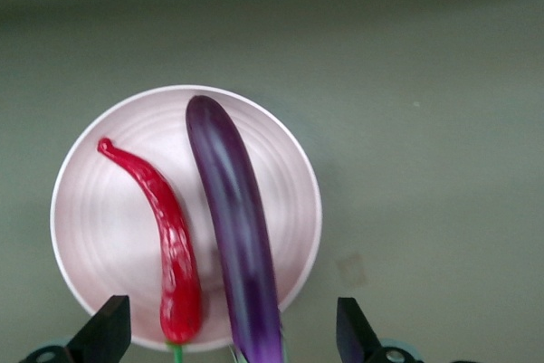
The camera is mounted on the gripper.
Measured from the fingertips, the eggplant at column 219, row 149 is 104 mm away.
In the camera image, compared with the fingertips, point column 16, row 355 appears lower.
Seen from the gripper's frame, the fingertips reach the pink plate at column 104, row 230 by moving 109 mm to the left, 7 mm up and 109 mm forward.
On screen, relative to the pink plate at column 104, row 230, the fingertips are lower.
